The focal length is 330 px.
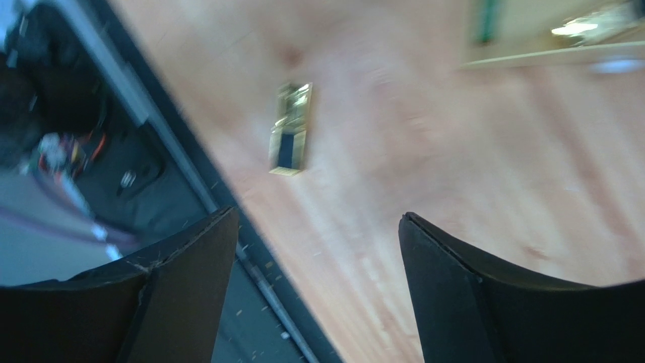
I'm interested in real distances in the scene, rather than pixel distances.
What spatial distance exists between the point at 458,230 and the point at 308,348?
7.67 inches

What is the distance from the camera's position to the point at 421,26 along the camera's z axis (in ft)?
0.836

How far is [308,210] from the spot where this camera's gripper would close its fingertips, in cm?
15.4

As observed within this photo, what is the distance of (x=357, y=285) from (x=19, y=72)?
12.37 inches

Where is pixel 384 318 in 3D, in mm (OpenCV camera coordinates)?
(63, 131, 308)

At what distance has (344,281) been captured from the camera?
0.309 meters

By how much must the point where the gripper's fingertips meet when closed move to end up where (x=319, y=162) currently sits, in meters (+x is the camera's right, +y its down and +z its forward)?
(0.002, -0.034, 0.142)

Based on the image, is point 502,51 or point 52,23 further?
point 52,23

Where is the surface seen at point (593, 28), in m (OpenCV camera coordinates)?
(0.199, -0.110, 0.233)

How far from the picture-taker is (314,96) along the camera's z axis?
11.10 inches

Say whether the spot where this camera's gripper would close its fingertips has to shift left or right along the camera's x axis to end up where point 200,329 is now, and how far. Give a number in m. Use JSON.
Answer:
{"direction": "left", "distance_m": 0.038}

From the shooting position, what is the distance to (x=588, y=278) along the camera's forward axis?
26.5 centimetres

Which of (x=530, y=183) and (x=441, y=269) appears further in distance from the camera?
(x=530, y=183)

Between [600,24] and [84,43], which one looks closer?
[600,24]

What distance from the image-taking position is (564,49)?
0.783 ft

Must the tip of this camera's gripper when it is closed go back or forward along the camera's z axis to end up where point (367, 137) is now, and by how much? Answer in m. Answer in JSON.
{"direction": "forward", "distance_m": 0.130}

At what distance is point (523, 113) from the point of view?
0.252 metres

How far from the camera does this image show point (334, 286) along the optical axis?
12.28 inches

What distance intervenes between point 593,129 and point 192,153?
0.344 metres

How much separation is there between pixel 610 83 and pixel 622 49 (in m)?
0.023

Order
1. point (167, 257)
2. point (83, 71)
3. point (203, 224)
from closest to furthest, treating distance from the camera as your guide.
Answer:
point (167, 257) < point (203, 224) < point (83, 71)

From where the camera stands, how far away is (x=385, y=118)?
273 millimetres

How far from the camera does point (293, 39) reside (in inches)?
10.87

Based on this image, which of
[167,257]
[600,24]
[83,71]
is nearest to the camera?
[167,257]

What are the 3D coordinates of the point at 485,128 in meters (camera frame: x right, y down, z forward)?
(0.134, -0.042, 0.260)

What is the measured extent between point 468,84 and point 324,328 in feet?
0.850

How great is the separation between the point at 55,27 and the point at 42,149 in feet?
0.408
